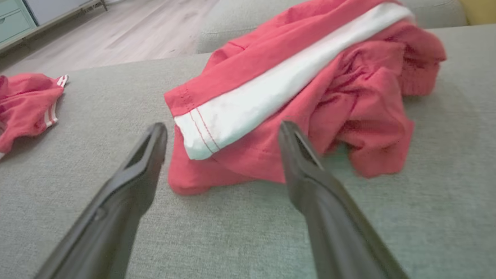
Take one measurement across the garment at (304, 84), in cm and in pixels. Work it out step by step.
Actual size ≈ 19.8 cm
Edge pixels: (165, 98), (437, 72)
Size in the image = √((437 - 165)² + (98 - 72)²) = 273 px
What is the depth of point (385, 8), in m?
0.173
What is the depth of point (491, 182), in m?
0.153
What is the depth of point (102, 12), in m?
2.948
